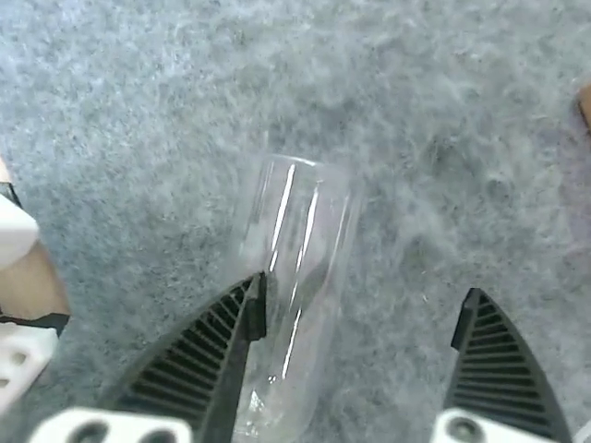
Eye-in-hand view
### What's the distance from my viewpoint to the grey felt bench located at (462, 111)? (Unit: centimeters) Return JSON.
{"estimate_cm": 17.2}

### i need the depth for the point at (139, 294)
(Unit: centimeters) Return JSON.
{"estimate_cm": 16.3}

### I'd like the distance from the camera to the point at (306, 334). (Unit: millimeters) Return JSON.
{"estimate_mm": 167}

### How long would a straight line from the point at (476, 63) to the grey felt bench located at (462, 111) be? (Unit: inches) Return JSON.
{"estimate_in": 0.8}

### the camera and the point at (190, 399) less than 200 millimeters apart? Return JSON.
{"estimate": true}

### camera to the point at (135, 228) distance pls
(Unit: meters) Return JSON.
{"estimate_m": 0.164}

